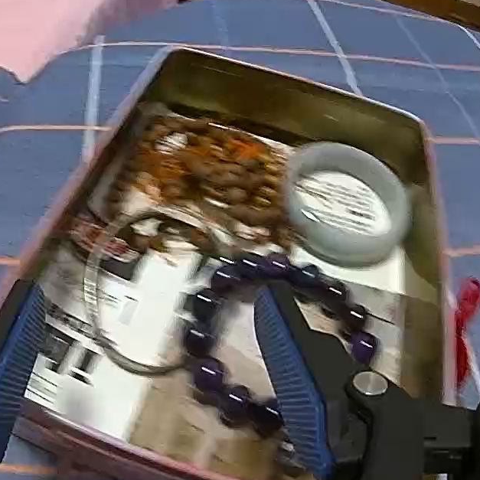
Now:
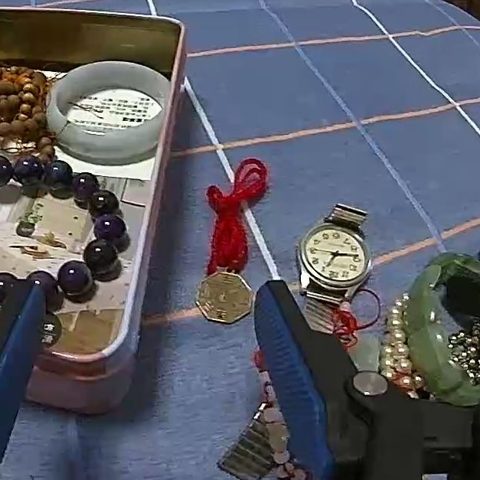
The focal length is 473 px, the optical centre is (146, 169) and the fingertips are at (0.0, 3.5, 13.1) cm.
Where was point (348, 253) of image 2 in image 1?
out of view
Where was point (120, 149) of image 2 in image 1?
[360, 253]
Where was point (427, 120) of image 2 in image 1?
out of view
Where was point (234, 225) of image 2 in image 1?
[461, 346]
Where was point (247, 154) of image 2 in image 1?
[463, 268]
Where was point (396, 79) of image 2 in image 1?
out of view
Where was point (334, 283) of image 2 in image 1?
out of view
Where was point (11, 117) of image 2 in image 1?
[248, 199]
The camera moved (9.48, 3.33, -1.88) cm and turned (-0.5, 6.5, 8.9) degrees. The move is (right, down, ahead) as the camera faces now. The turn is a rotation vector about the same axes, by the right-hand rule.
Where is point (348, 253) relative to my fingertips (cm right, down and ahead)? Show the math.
Same point in image 1: out of view, so can't triangulate
Depth ≈ 19.4 cm
Right of the camera ≈ 8.9 cm
Down from the camera ≈ 3.7 cm
Offset = (right, down, depth) - fingertips = (8.9, 3.7, 19.4) - (0.0, 3.5, 13.1) = (8.9, 0.2, 6.3) cm
If I closed now, would that point be between the fingertips? no
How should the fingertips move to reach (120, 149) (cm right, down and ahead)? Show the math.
Same point in image 1: (360, 253)
Lens distortion: too large to triangulate
Depth ≈ 23.2 cm
Right of the camera = (x - centre x) · depth / focal length = (120 - 146) · 23.2 / 473 = -1.3 cm
Down from the camera = (y - centre y) · depth / focal length = (149 - 169) · 23.2 / 473 = -1.0 cm
Offset = (right, down, depth) - fingertips = (-1.3, -1.0, 23.2) - (0.0, 3.5, 13.1) = (-1.3, -4.5, 10.1) cm
If I closed now, would that point be between the fingertips? no
